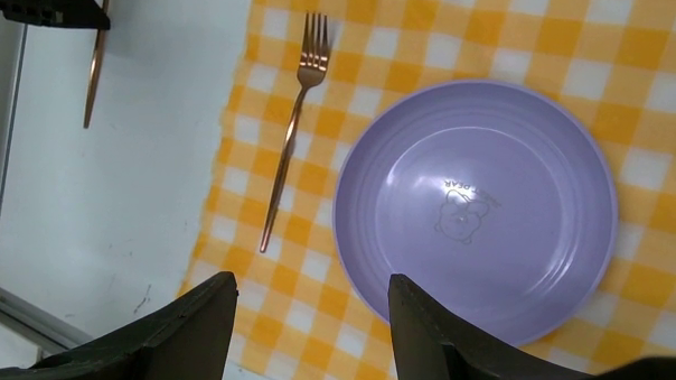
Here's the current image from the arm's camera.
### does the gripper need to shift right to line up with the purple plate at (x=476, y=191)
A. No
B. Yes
B

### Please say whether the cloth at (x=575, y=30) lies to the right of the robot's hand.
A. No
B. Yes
B

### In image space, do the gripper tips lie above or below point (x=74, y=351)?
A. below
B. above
B

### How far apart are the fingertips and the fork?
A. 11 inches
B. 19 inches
A

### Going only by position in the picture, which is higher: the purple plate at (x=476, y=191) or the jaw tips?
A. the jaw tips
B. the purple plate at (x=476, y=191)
B

